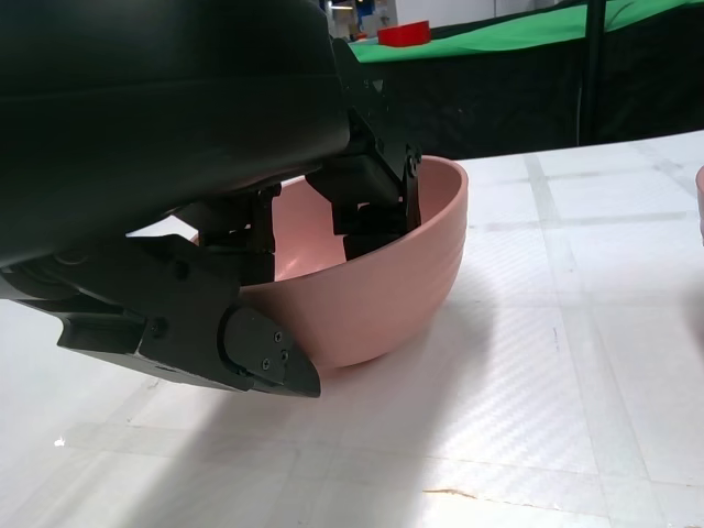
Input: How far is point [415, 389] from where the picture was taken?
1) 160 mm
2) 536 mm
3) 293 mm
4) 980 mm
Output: 1) 160 mm
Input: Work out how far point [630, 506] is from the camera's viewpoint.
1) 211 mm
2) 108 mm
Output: 2) 108 mm
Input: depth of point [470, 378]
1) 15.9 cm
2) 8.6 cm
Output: 1) 15.9 cm
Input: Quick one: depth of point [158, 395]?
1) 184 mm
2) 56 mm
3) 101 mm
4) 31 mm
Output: 1) 184 mm
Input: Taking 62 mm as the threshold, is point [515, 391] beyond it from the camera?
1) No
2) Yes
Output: 2) Yes
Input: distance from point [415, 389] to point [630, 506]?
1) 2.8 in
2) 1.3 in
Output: 1) 2.8 in
